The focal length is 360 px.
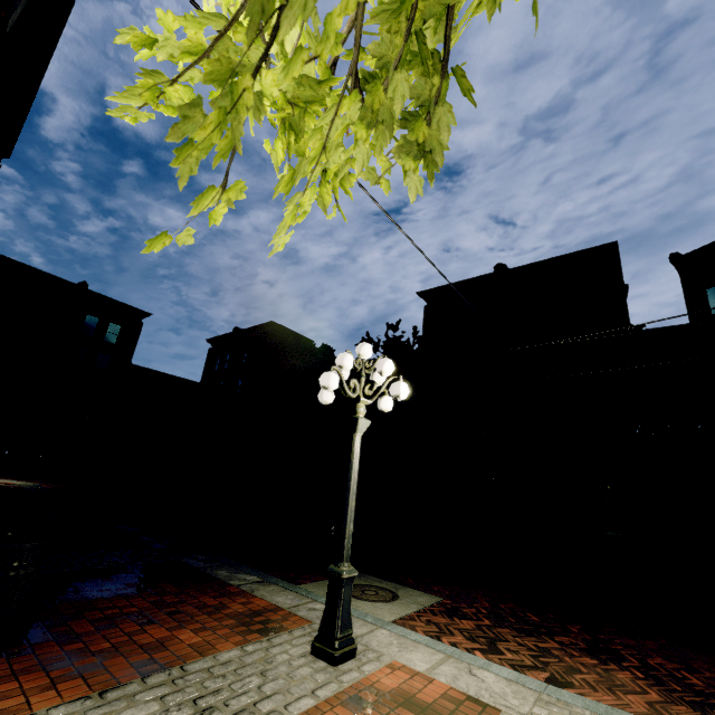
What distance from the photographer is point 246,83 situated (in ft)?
2.22

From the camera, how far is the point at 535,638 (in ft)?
17.8

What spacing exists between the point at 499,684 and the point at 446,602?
3179 millimetres

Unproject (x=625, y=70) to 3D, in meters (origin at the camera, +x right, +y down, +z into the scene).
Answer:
(53.33, -57.11, 71.25)

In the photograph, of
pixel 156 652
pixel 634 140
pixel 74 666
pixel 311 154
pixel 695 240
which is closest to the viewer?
pixel 311 154

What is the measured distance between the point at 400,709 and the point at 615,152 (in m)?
101

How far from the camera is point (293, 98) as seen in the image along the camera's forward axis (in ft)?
4.18

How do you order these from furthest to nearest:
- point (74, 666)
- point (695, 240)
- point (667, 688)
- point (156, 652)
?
point (695, 240) → point (667, 688) → point (156, 652) → point (74, 666)

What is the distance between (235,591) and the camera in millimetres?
5699

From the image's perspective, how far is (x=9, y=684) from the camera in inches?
116

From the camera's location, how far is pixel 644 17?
67312mm

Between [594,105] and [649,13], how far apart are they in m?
14.6

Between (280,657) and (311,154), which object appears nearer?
(311,154)

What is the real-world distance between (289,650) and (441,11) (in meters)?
5.20

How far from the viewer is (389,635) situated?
15.2 feet

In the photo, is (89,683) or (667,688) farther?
(667,688)

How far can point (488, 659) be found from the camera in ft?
15.0

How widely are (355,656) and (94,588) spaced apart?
4.02 meters

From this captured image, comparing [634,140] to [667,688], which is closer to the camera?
[667,688]

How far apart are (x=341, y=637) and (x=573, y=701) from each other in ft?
7.75

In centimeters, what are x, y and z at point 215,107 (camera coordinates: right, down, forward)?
(-27, -47, 67)

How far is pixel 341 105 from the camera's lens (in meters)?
1.02

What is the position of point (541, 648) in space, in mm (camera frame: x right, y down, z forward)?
(2616, 4143, 5090)
